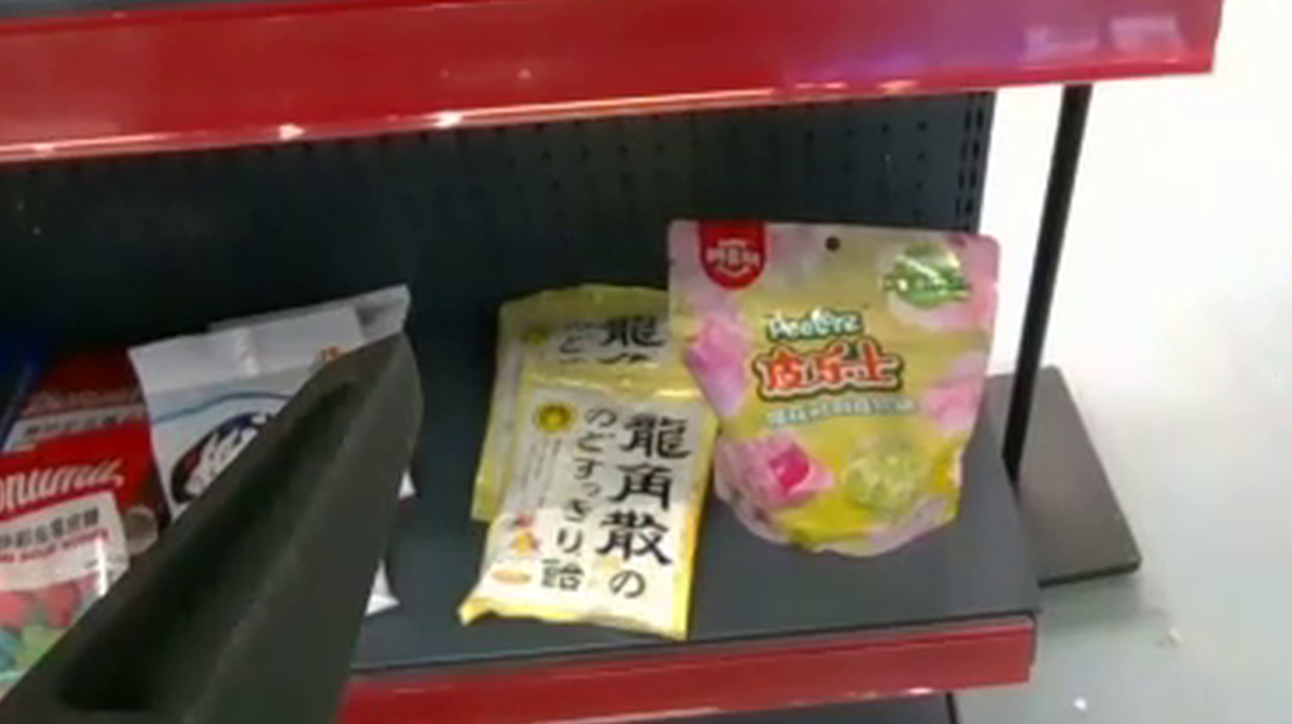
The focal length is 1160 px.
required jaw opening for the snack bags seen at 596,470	11.8 cm.
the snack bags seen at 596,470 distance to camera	71.5 cm.
